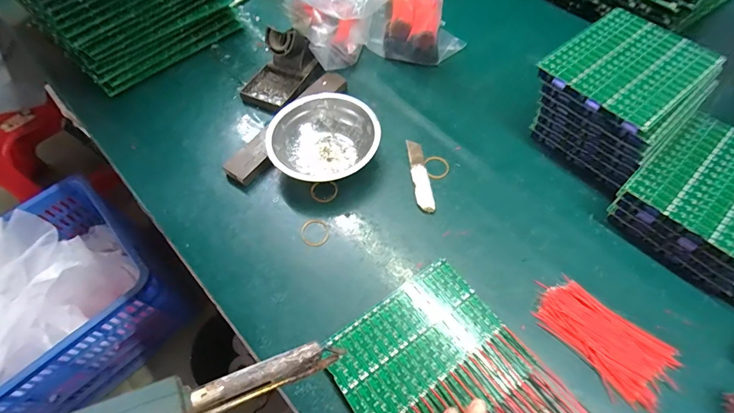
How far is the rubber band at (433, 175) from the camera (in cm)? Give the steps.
Edges: (425, 164), (449, 164)
Real size across the view: about 2.9 cm
Size in the image = 449 - 425 = 24 px
Focal length: about 370 px
Distance = focal length * real size / size in the image = 370 * 2.9 / 24 = 44.7 cm
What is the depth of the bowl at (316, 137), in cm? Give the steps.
Edges: (265, 137), (381, 137)
Real size across the view: about 13.9 cm
Size in the image = 381 - 265 = 116 px
Distance = focal length * real size / size in the image = 370 * 13.9 / 116 = 44.3 cm
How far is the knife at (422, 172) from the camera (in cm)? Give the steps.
Edges: (411, 141), (428, 213)
Real size across the view: about 8.7 cm
Size in the image = sqrt((428 - 411)^2 + (213 - 141)^2) = 74 px
Distance = focal length * real size / size in the image = 370 * 8.7 / 74 = 43.5 cm
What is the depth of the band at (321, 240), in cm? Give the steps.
Edges: (299, 233), (329, 233)
Real size across the view: about 3.3 cm
Size in the image = 329 - 299 = 30 px
Distance = focal length * real size / size in the image = 370 * 3.3 / 30 = 40.7 cm
